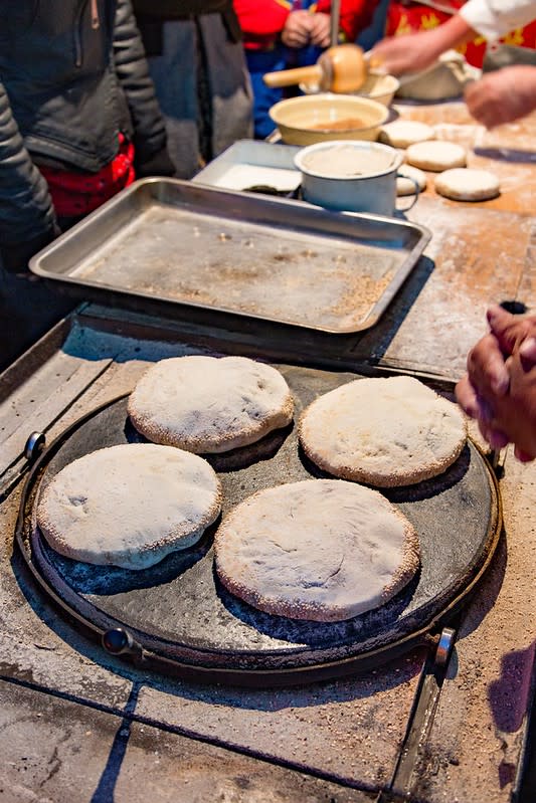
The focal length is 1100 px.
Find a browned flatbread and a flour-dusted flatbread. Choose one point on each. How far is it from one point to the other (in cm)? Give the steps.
Browned flatbread: at (383, 431), depth: about 125.6 cm
Flour-dusted flatbread: at (315, 550), depth: about 113.0 cm
Gap across the image: about 14.5 cm
Depth gap = 125.6 - 113.0 = 12.6 cm
Distance = sqrt(gap across the image^2 + depth gap^2) = sqrt(14.5^2 + 12.6^2) = 19.2 cm
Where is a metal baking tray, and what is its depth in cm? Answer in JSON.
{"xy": [235, 256], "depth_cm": 164.8}
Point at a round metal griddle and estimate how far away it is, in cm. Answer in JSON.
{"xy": [230, 627], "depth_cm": 110.4}
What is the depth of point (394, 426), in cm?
126.0
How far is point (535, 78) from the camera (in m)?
1.70
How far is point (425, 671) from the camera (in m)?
1.09
